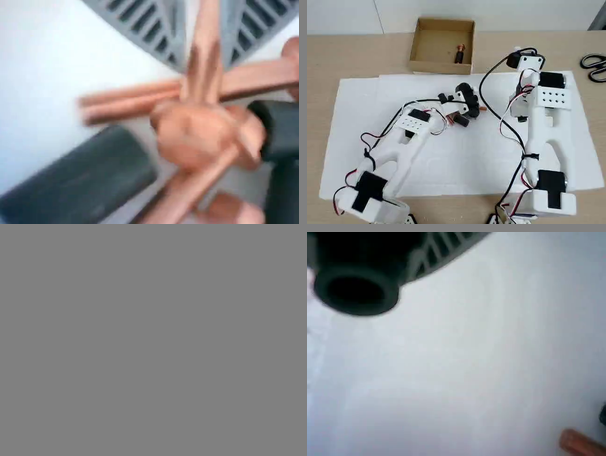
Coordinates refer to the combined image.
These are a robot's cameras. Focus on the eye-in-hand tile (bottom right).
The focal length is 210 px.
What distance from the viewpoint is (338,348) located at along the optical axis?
0.213 meters

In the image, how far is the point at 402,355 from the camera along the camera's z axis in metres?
0.214

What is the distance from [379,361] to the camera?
216 millimetres

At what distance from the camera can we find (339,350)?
0.702 ft

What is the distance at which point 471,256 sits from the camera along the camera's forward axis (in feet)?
0.616

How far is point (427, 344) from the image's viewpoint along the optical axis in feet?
0.690

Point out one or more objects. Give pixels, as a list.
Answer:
- sleeve [354,289]

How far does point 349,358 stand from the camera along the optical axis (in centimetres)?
21.6

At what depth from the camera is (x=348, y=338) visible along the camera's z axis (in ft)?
0.690
